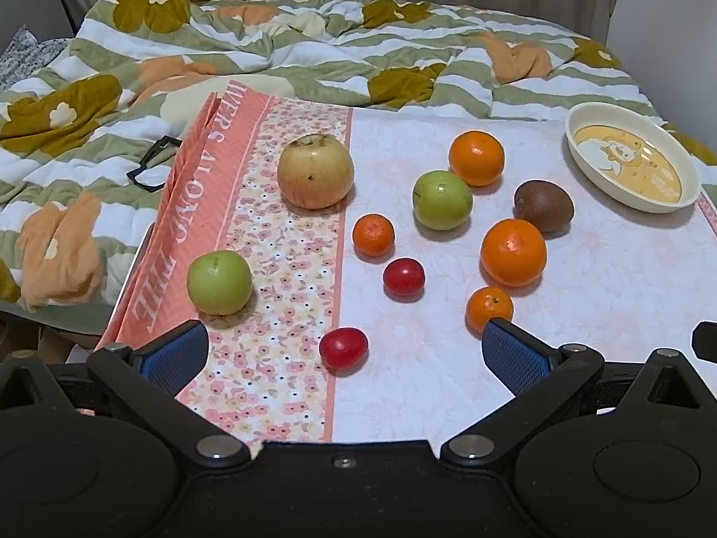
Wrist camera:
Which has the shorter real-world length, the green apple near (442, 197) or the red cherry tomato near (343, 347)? The red cherry tomato
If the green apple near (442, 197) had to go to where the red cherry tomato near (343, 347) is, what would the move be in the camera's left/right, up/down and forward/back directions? 84 mm to the left, 109 mm down, 72 mm back
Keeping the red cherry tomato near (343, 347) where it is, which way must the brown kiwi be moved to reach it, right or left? Left
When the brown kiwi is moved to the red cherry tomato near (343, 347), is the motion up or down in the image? Down
